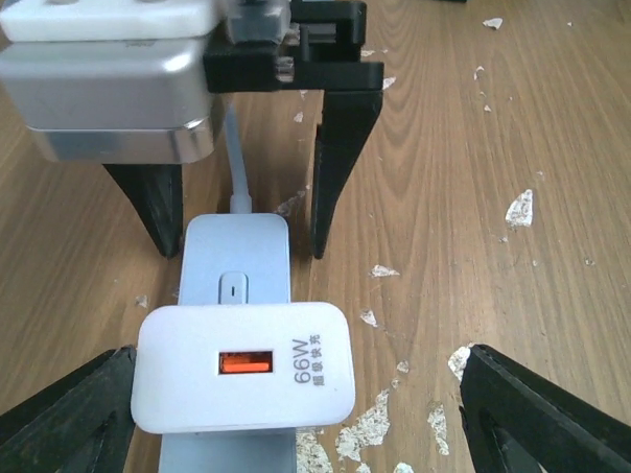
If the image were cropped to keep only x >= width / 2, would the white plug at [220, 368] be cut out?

Yes.

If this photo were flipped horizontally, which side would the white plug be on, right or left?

Right.

